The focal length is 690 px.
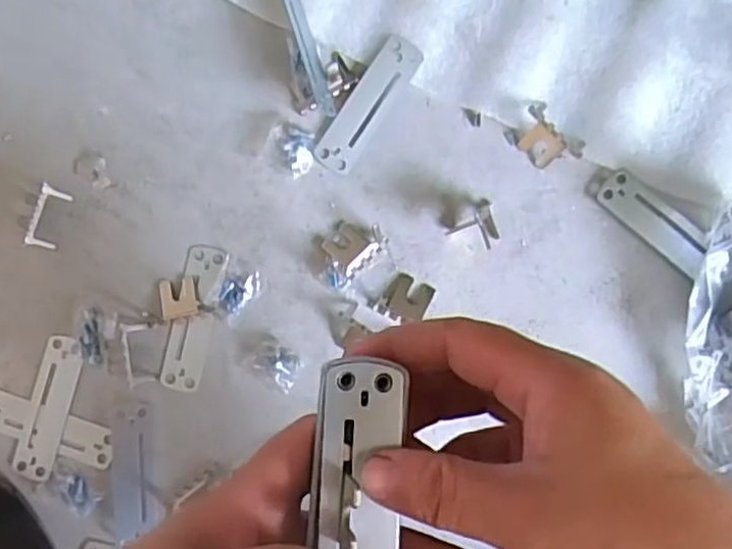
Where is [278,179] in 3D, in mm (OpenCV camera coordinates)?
(-58, -63, 456)

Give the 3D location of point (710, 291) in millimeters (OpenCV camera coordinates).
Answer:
(210, 10, 430)

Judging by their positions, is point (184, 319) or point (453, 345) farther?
point (184, 319)

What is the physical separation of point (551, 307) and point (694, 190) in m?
0.12

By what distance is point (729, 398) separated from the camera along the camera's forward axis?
1.492 ft

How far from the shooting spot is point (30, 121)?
46.0 cm

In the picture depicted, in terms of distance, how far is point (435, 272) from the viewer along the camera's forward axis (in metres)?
0.46

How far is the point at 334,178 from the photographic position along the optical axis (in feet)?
1.50

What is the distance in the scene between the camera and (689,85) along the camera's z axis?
0.45 metres

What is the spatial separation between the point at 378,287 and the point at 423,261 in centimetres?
3.4

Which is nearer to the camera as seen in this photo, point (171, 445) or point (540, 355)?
point (540, 355)

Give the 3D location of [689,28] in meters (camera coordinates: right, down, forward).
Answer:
(0.206, -0.157, 0.448)

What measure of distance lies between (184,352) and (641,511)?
0.33 m

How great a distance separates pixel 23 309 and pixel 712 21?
48.7cm

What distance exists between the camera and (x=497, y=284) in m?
0.46

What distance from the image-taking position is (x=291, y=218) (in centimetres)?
45.6

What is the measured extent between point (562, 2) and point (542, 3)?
0.48 inches

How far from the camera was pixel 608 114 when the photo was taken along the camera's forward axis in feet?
1.48

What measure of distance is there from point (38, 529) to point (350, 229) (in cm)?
28.0

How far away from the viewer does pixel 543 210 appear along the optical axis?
0.46 metres
